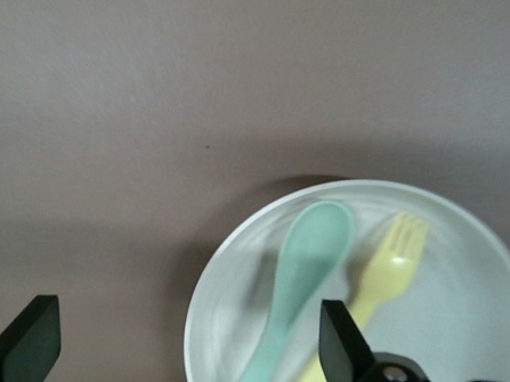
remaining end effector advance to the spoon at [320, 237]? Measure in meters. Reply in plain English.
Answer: The axial distance from the jaws to the spoon at [320, 237] is 0.094m.
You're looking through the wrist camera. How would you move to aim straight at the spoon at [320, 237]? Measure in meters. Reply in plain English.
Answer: To face the spoon at [320, 237] head-on, the hand should translate 0.069m to the right and 0.008m up.
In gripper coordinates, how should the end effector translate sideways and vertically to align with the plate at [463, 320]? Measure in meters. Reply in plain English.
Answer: The in-plane displacement from the gripper axis to the plate at [463, 320] amounts to 0.163m to the right and 0.048m down.
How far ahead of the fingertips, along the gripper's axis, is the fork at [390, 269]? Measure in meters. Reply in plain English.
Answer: Along the tool axis, the fork at [390, 269] sits beyond the tool tip by 0.092m.
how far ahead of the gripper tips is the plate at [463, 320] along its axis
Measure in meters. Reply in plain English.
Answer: Depth-wise, along the approach, the plate lies in front of the fingers by 0.104m.
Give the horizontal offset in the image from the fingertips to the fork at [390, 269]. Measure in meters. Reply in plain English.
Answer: To line the gripper up with the fork at [390, 269], it needs to move 0.111m to the right.
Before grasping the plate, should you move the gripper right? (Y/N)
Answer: Y.
